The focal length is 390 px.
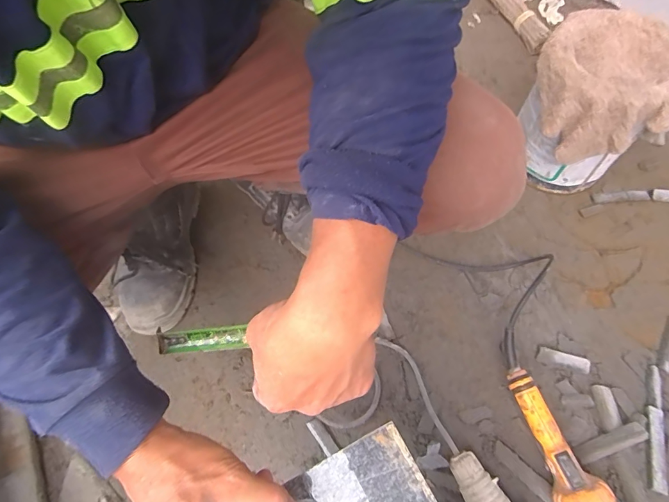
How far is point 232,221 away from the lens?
69.5 centimetres

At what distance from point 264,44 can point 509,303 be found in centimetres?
47.8

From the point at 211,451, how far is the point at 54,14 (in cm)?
30.5

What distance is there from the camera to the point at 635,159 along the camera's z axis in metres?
0.67

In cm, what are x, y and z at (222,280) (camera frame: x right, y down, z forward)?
(-18.9, 5.0, 65.5)

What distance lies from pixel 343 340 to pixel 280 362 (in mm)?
46

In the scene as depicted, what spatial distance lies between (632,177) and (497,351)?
39.2 cm

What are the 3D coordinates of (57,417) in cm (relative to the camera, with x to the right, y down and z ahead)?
(-18.5, 11.2, 26.0)

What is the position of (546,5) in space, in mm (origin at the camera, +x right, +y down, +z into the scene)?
(459, -531, 840)

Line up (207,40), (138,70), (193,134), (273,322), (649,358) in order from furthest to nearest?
(649,358) → (193,134) → (207,40) → (138,70) → (273,322)

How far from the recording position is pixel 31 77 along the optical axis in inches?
9.22

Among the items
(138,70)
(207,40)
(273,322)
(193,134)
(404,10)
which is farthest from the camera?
(193,134)

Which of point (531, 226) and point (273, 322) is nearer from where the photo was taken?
point (273, 322)

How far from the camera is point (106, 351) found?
294 mm

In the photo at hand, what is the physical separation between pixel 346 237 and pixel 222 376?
0.44 metres

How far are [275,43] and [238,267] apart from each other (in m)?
0.39

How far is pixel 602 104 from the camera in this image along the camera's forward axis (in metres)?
0.47

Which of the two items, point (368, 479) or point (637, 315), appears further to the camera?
point (637, 315)

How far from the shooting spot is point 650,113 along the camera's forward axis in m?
0.48

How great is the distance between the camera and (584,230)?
2.034ft

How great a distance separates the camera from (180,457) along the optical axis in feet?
0.90

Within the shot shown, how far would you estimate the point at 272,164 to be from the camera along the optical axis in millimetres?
367

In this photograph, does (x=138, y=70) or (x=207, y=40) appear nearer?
(x=138, y=70)
